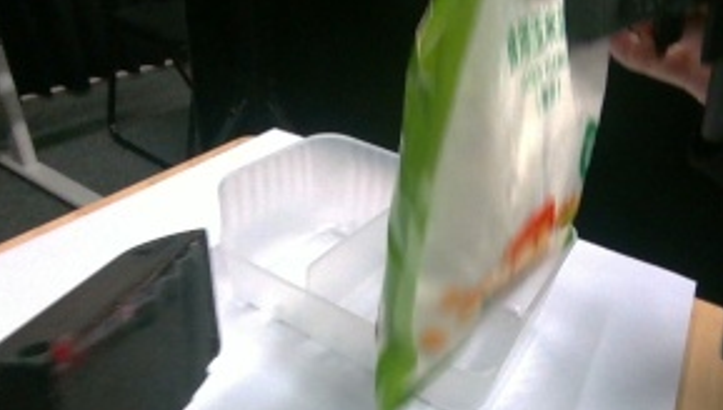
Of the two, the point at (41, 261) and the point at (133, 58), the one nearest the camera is the point at (41, 261).
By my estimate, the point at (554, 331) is 41.4 cm from the camera.
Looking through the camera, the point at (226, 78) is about 169.9 cm away.
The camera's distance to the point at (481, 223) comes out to 15.6 cm.
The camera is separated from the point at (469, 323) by 17.3 cm.
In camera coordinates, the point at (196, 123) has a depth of 177.5 cm.
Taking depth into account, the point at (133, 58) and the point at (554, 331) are 258.0 cm apart.
